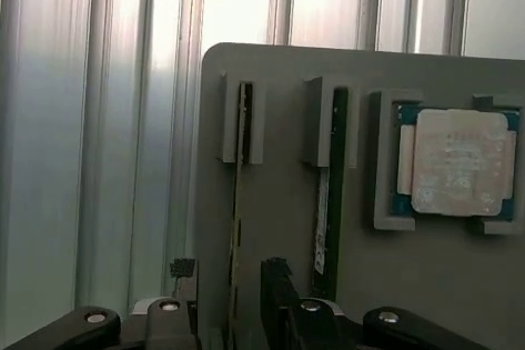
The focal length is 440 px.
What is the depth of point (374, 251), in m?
0.189
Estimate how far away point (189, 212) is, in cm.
19.5
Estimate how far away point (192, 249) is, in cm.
19.1
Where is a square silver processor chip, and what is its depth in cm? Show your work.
Pixel: (463, 153)
Opposite edges: (459, 215), (466, 110)
Size in pixels = sqrt((466 - 459)^2 + (215 - 110)^2) = 105 px
Real size: about 4.3 cm
Depth = focal length * real size / size in pixels = 440 * 4.3 / 105 = 18.0 cm
